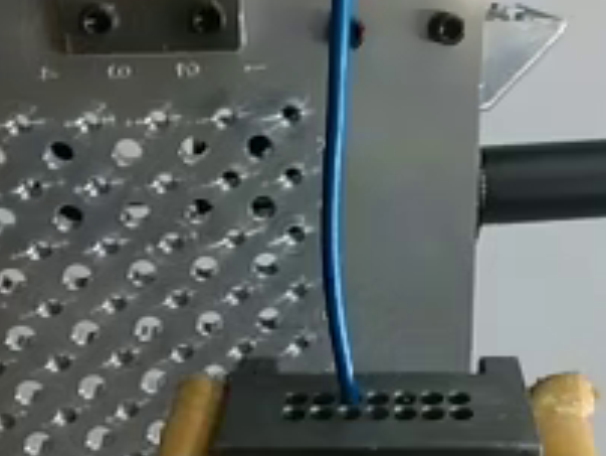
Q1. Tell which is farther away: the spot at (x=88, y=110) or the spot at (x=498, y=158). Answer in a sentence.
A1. I think the spot at (x=498, y=158).

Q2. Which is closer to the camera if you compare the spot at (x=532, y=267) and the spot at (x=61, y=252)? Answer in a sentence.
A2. The nearer one is the spot at (x=61, y=252).

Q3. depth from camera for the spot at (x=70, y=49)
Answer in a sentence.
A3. The depth is 270 millimeters.

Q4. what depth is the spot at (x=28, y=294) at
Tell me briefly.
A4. 296 millimeters, roughly.

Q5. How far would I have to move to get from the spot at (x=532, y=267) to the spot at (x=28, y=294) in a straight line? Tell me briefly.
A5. Estimated: 178 millimeters.

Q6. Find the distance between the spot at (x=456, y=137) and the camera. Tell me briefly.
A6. 293 millimeters from the camera.

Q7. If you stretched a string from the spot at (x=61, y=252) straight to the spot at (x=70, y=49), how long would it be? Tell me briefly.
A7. Roughly 64 millimeters in a straight line.

